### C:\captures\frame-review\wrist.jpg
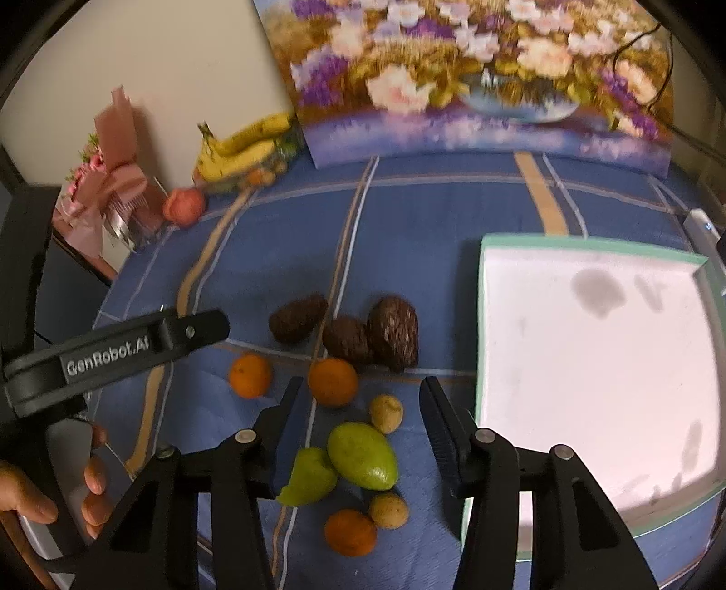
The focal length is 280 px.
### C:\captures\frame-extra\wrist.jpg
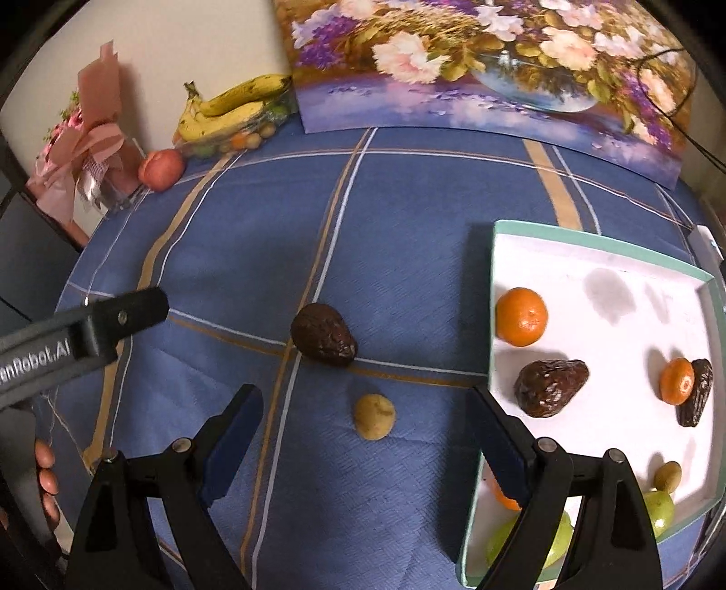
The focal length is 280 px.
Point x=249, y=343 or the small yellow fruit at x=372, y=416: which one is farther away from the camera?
Point x=249, y=343.
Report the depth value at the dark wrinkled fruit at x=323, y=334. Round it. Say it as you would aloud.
Sixteen centimetres.
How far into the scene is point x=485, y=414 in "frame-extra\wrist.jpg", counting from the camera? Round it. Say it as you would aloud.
Nine centimetres.
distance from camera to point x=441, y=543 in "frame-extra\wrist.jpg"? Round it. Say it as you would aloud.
Twelve centimetres.
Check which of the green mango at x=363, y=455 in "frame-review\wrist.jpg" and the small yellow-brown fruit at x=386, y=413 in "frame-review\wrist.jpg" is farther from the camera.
The small yellow-brown fruit.
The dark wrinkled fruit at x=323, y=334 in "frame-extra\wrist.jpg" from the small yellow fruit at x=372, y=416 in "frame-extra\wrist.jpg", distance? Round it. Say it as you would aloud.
Six centimetres.
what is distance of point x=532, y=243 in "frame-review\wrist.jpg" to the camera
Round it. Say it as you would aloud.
Nineteen centimetres.
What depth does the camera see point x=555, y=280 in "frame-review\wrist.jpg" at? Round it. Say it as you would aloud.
Nineteen centimetres.
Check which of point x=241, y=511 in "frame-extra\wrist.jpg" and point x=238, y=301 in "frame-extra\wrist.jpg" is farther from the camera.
Point x=238, y=301 in "frame-extra\wrist.jpg".
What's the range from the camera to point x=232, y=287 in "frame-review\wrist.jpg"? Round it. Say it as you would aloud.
Thirty centimetres.
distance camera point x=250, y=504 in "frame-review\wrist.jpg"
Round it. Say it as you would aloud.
Five centimetres.
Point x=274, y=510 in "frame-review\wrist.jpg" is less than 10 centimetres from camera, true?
No.
